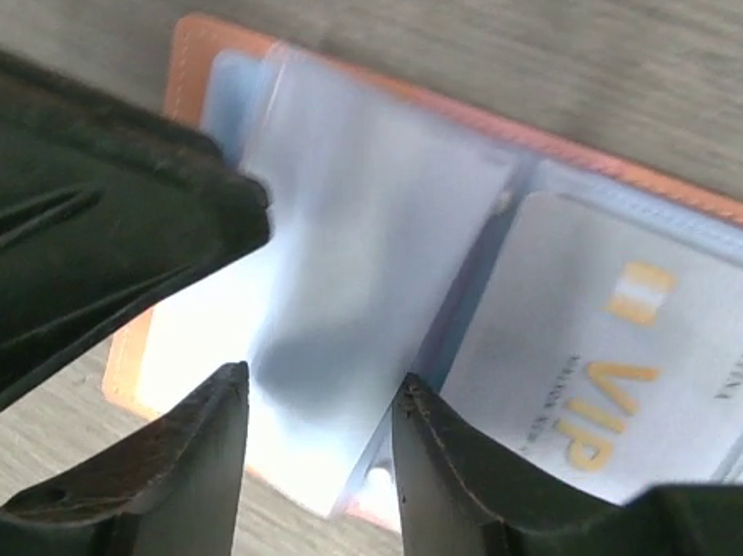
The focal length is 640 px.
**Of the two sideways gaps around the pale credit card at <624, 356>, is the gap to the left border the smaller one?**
No

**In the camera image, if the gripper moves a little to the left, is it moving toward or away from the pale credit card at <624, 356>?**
Away from

